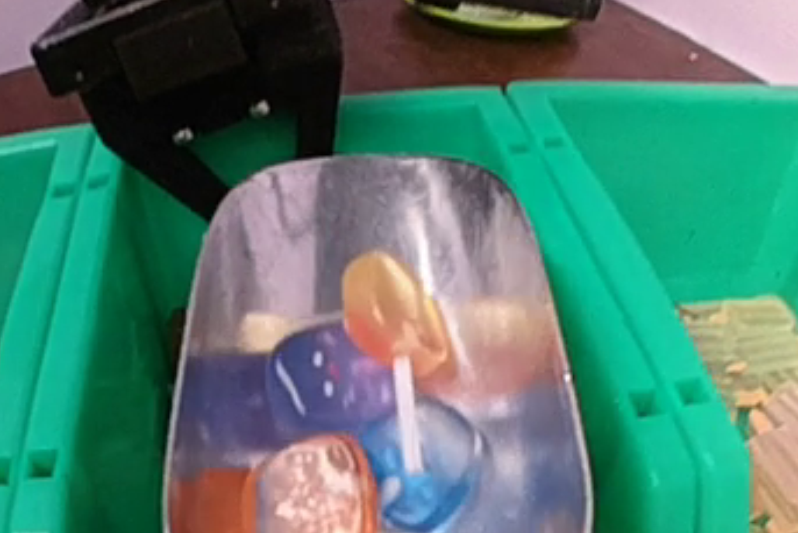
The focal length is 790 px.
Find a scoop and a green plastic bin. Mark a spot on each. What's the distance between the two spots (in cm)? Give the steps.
Scoop: at (382, 480), depth ~ 11.6 cm
Green plastic bin: at (708, 192), depth ~ 25.4 cm
Offset in the image plane ~ 13.3 cm
Depth offset = 25.4 - 11.6 = 13.8 cm
Total distance = sqrt(offset in the image plane**2 + depth offset**2) = sqrt(13.3**2 + 13.8**2) = 19.2 cm
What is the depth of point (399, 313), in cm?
13.9
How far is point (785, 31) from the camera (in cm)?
54.3
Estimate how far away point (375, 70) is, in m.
0.498
